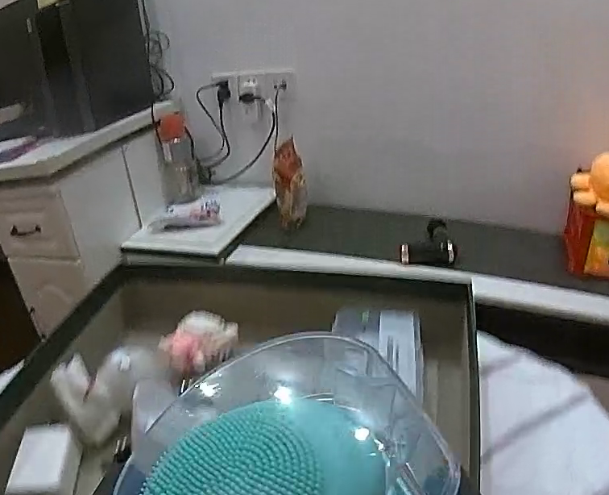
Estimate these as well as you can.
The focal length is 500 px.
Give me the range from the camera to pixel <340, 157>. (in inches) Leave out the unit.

53

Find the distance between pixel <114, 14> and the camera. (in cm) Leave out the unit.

116

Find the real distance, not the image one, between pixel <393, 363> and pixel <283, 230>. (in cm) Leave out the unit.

100

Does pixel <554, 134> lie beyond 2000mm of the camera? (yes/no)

no

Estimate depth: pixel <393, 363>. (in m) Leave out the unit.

0.29

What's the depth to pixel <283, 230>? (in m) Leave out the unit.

1.28

